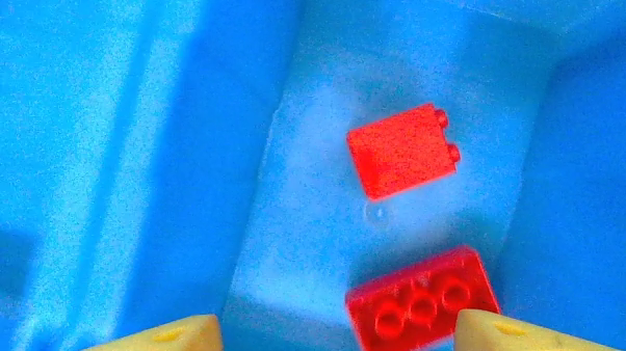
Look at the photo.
In terms of the image's left and right, which way does the red lego at pixel x=402, y=311 go to reach the blue bin at pixel x=190, y=72? Left.
Which is it for the red lego at pixel x=402, y=311 to reach the blue bin at pixel x=190, y=72: farther from the camera, or closer to it? Closer.
Direction in the image for moving the red lego at pixel x=402, y=311 to the blue bin at pixel x=190, y=72? Answer up or down. Up.
